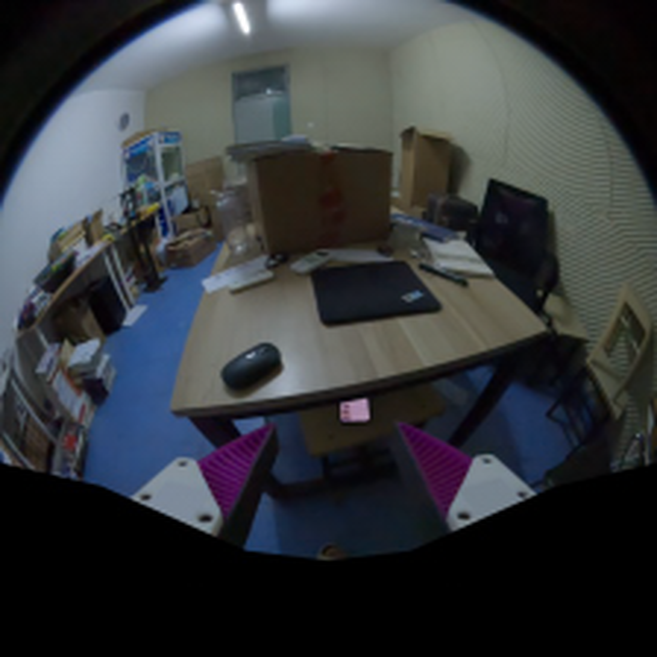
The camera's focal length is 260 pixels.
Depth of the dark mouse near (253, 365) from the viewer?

~14.7 inches

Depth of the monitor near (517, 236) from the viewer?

~46.3 inches

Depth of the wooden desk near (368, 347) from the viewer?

~16.9 inches

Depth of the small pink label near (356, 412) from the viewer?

~24.9 inches

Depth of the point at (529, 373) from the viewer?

~44.5 inches

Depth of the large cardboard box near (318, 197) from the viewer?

~25.8 inches

